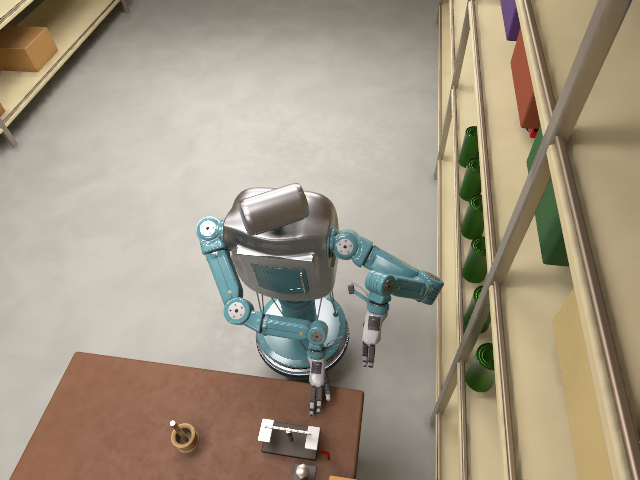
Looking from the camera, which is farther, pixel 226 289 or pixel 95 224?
pixel 95 224

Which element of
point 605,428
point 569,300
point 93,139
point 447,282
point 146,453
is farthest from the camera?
point 93,139

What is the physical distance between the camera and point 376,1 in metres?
5.046

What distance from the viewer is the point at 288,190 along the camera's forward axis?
1448 millimetres

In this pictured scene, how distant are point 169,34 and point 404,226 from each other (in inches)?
131.17

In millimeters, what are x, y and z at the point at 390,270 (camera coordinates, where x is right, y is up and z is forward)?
(234, -101, 1581)

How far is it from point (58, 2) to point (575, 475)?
5874 millimetres

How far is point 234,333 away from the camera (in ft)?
8.691

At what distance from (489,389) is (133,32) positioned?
15.911 feet

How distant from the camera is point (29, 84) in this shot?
156.44 inches

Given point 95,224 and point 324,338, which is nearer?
point 324,338

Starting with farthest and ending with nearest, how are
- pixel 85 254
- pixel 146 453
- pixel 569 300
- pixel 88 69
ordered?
pixel 88 69, pixel 85 254, pixel 146 453, pixel 569 300

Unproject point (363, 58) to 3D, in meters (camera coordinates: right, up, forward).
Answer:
(0.398, 1.659, 4.359)

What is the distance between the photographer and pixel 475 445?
60.39 inches

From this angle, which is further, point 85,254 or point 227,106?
point 227,106

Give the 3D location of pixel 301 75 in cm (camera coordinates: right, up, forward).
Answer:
(-16.4, 145.9, 422.9)

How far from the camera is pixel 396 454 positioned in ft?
7.272

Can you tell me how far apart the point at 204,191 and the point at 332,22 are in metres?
2.525

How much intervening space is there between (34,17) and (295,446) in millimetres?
5107

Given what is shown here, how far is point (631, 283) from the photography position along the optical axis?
72.9 cm

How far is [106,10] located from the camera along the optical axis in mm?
4761

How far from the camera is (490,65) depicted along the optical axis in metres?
2.005

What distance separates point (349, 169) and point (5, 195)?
8.137ft
